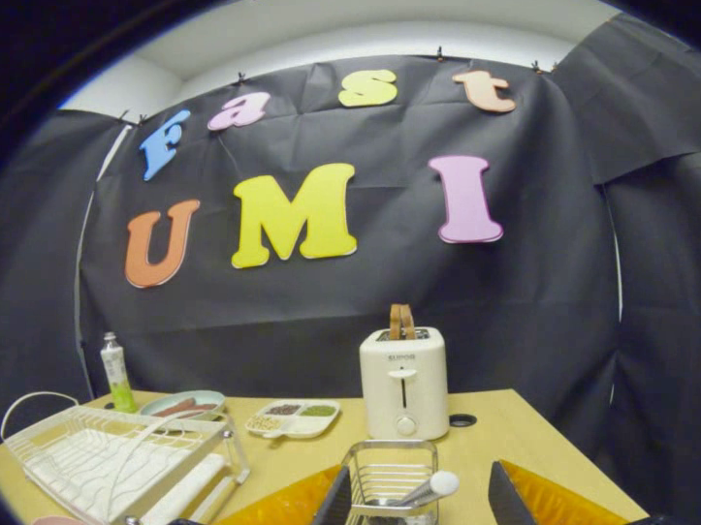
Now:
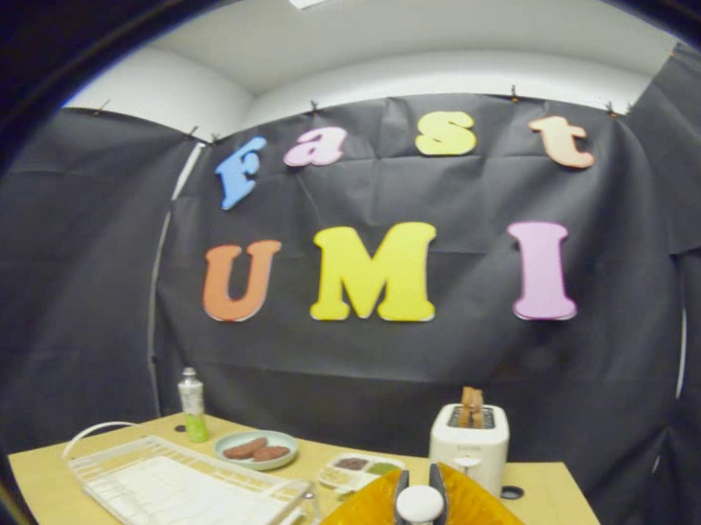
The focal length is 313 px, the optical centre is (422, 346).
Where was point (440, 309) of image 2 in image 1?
[363, 241]
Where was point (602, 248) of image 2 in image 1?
[526, 178]
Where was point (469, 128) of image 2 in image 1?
[392, 82]
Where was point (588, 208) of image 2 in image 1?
[510, 145]
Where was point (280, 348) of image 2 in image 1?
[202, 304]
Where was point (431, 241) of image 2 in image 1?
[351, 179]
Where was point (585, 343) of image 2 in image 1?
[516, 268]
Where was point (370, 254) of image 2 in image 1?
[290, 197]
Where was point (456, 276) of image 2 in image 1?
[377, 209]
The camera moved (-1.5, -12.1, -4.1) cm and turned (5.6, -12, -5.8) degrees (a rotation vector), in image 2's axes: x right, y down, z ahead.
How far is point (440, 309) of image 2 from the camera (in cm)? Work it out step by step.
Match in image 1: (363, 241)
Lens distortion: too large to triangulate
Estimated depth ≈ 82.8 cm
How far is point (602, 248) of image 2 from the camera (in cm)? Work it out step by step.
Match in image 1: (526, 178)
Lens distortion: too large to triangulate
Estimated depth ≈ 74.5 cm
